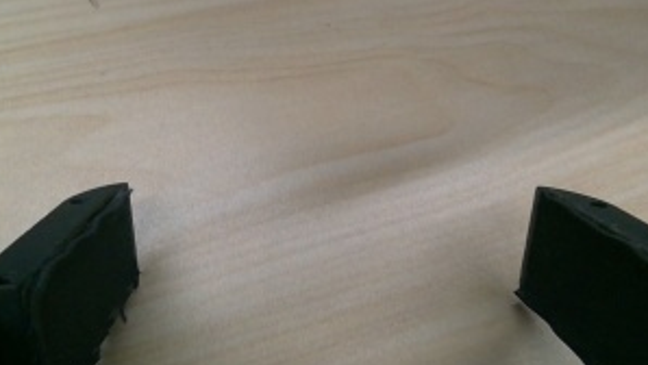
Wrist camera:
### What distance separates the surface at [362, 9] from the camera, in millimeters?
144 mm.

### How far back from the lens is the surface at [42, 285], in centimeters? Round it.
6 cm.

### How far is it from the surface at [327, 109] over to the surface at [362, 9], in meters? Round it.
0.04 m.

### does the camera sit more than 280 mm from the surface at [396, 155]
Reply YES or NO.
NO.

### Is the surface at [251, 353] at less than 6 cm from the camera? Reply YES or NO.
NO.

